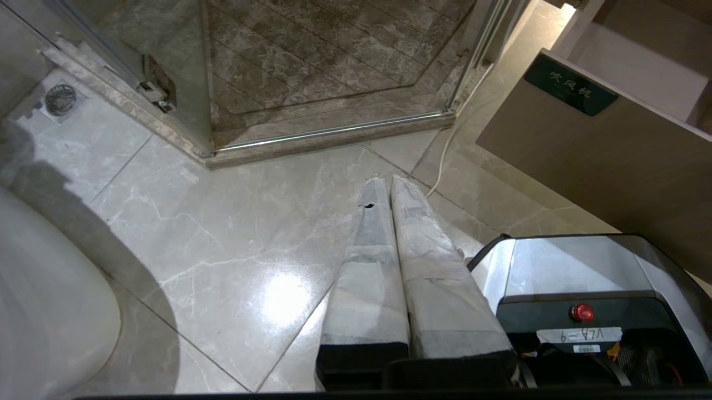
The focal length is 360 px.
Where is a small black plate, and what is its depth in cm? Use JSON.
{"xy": [569, 92], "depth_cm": 41.4}
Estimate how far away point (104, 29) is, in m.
0.442
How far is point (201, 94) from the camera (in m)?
0.830
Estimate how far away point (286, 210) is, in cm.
78.6
